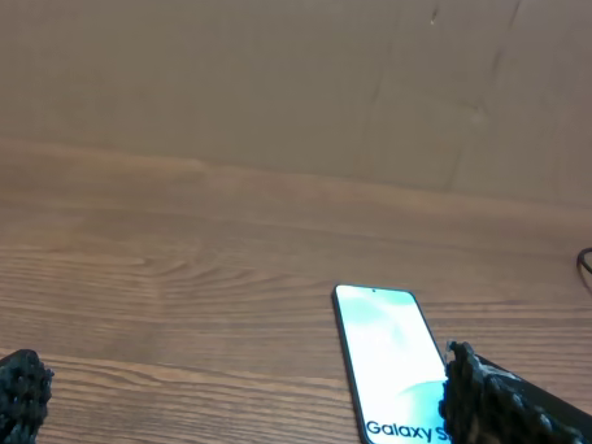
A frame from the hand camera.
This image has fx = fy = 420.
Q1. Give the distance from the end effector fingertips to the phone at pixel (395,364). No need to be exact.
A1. The fingertips are 0.26 m from the phone at pixel (395,364).

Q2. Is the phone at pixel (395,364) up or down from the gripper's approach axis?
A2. For pointing at the phone at pixel (395,364), the required vertical shift in the gripper's own frame is down.

